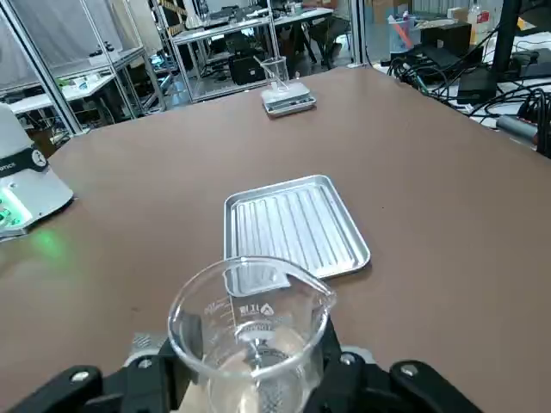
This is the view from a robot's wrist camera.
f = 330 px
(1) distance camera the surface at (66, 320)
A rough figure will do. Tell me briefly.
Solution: Roughly 46cm from the viewpoint.
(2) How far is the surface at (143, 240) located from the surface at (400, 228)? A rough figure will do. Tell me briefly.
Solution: 43cm or so.
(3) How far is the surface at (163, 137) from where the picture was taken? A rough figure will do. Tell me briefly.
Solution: Looks like 105cm.
